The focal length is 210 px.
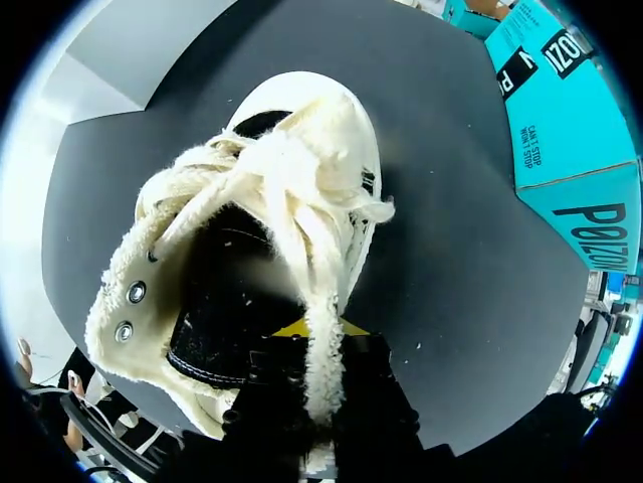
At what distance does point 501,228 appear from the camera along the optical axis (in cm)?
14.1

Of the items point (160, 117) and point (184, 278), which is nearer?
point (184, 278)

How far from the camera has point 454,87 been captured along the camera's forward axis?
0.14m

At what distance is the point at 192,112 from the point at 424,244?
0.22 metres

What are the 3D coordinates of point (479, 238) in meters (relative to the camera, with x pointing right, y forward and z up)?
(0.129, 0.140, 0.000)

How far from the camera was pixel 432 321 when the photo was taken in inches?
5.48

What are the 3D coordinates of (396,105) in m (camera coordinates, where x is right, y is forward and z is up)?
(0.059, 0.139, 0.108)

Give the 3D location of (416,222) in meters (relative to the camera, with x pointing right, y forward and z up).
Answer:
(0.066, 0.139, 0.011)

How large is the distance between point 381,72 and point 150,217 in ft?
0.64

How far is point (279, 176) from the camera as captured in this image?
6.5cm

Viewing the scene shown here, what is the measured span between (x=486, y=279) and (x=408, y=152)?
126mm

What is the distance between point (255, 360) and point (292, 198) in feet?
0.18

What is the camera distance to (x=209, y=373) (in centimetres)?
7.0

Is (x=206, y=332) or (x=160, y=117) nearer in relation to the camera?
(x=206, y=332)

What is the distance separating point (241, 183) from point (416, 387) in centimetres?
19.9

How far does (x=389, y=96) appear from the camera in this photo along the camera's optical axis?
0.455 feet

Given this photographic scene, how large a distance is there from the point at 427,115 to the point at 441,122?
0.046ft

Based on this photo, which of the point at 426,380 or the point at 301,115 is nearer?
the point at 301,115

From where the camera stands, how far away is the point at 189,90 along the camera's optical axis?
5.34 inches

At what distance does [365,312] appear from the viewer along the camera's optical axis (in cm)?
13.8

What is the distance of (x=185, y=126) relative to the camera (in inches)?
5.33
